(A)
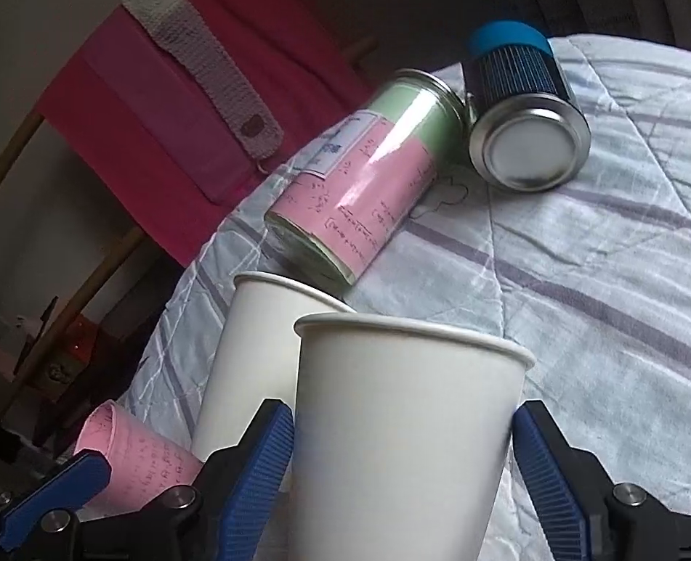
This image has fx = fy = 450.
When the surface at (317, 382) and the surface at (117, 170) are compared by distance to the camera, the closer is the surface at (317, 382).
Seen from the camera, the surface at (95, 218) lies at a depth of 1394 millimetres.
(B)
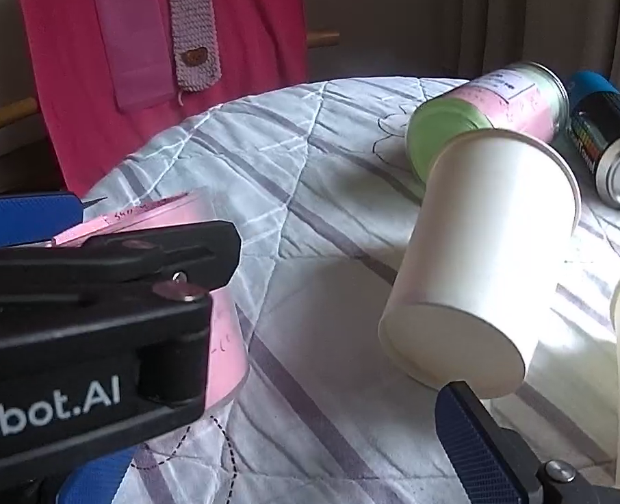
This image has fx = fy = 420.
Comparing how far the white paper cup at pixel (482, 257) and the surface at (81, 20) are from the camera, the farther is the surface at (81, 20).
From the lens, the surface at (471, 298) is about 114 millimetres away.
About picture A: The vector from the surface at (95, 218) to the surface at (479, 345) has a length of 1602 millimetres.
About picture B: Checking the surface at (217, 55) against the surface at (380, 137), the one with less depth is the surface at (380, 137).
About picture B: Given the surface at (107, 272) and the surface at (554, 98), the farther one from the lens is the surface at (554, 98).
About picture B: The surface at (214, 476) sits 125 millimetres from the camera.
